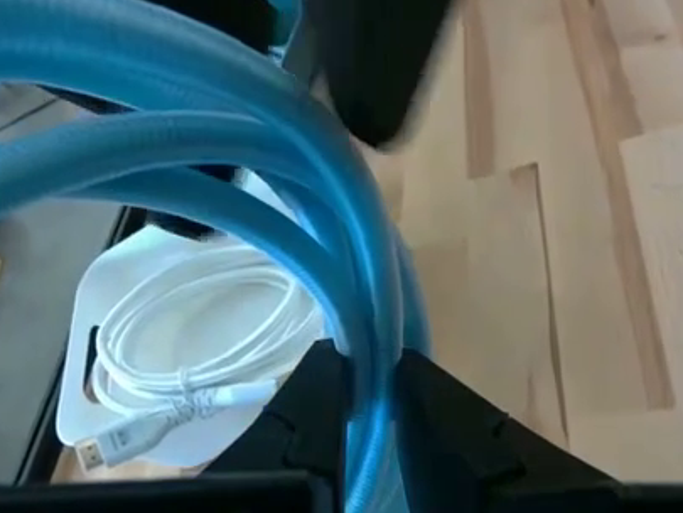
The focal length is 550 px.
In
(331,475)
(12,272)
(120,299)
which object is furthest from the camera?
(12,272)

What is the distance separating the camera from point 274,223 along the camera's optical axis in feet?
0.307

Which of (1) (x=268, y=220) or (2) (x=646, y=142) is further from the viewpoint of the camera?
(2) (x=646, y=142)

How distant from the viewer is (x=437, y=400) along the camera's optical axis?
3.16 inches

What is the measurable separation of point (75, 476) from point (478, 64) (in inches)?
16.21

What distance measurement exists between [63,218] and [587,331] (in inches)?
123.67

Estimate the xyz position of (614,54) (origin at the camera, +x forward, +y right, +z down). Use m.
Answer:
(0.341, 0.167, -0.123)

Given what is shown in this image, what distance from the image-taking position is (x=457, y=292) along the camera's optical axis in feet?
0.995

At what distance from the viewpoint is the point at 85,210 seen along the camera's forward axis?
2857mm

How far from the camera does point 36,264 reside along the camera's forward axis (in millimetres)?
2785

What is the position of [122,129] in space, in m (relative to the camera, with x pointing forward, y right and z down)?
(0.074, -0.030, -0.017)

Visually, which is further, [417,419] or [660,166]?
[660,166]

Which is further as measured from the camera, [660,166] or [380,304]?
[660,166]

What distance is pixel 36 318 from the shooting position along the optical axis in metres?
2.491

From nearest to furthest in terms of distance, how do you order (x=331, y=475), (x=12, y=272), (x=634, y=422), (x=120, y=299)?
(x=331, y=475) < (x=634, y=422) < (x=120, y=299) < (x=12, y=272)

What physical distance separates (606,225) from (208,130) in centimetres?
25.2

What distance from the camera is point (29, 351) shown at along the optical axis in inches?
92.32

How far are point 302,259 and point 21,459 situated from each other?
412 millimetres

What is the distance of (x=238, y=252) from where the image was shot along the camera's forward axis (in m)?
0.354

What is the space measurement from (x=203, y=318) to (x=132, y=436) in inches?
4.51

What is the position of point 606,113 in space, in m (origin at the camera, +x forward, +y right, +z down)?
(0.320, 0.152, -0.082)

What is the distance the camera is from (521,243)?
0.985ft

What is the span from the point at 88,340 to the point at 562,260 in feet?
0.926
